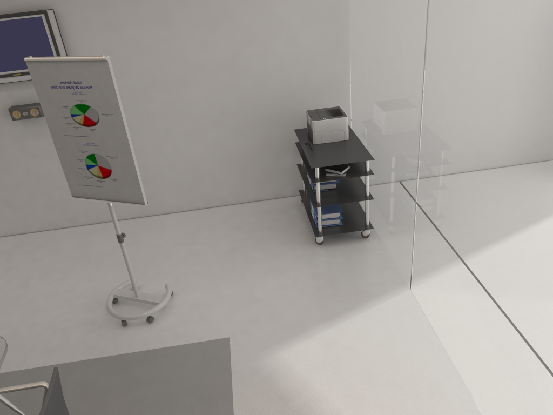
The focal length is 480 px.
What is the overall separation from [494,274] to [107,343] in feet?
9.34

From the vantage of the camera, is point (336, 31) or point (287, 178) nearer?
point (336, 31)

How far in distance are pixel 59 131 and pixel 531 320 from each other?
314 cm

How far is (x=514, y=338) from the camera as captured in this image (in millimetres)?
2421

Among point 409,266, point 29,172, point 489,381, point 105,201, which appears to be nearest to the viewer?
point 489,381

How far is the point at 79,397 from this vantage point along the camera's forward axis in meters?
3.31

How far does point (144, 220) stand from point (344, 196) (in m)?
2.30

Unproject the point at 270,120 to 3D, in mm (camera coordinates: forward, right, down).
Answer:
(5072, -60, -924)

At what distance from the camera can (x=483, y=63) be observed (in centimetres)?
235

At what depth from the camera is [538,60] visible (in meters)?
1.93

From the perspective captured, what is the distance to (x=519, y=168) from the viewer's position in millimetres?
2170

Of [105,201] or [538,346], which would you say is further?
[105,201]

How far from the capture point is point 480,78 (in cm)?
240

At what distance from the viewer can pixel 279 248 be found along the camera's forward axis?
4663 mm

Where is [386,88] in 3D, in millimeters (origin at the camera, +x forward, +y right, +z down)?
(3855, 885, -959)

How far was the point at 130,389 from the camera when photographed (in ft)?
10.9

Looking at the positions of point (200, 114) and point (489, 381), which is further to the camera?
point (200, 114)

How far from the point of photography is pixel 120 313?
13.3 feet

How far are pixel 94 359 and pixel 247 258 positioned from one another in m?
1.59

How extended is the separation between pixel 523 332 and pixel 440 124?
1283 mm

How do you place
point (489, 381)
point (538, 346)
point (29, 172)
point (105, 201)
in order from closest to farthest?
1. point (538, 346)
2. point (489, 381)
3. point (105, 201)
4. point (29, 172)

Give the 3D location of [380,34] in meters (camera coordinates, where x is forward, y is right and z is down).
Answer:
(3.80, 0.83, -1.37)

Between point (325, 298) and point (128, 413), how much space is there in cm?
172
